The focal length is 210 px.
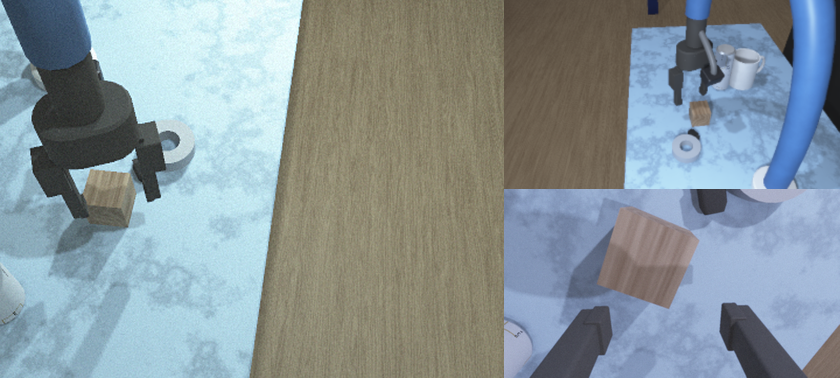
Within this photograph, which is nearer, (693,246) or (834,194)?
(693,246)

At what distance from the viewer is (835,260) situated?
0.587ft

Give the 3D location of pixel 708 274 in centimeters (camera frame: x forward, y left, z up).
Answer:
(17.9, -3.0, 0.8)

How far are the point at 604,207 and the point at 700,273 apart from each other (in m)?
0.09

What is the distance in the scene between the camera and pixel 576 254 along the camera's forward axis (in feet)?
0.56

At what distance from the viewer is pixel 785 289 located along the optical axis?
187 mm

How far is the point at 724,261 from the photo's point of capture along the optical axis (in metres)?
0.18

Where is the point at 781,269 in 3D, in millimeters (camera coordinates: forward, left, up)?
(180, -92, 12)

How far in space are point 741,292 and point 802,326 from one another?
7.1 centimetres

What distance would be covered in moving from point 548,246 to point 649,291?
95 mm

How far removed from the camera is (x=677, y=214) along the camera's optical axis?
6.36 inches

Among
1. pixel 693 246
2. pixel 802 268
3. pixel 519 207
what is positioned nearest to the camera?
pixel 693 246

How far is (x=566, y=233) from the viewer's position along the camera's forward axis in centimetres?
16.3

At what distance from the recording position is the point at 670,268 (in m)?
0.13

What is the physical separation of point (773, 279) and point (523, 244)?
0.20 m

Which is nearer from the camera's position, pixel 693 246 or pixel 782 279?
pixel 693 246

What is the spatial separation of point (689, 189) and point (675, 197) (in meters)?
0.01

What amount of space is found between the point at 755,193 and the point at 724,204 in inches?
0.79

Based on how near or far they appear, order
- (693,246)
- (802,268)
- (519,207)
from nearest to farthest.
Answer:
(693,246), (519,207), (802,268)

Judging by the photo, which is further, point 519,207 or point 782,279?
point 782,279

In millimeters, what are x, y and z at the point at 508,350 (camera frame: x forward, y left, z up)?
(165, 127, -52)

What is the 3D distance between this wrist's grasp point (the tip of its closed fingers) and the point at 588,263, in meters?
0.09

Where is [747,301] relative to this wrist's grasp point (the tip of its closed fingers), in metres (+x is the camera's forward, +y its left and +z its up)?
(0.066, -0.071, 0.005)

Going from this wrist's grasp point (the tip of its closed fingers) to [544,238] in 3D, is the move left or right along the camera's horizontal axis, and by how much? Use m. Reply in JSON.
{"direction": "left", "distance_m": 0.094}

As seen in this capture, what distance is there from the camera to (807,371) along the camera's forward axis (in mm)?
1055

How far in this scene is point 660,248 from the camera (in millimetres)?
123
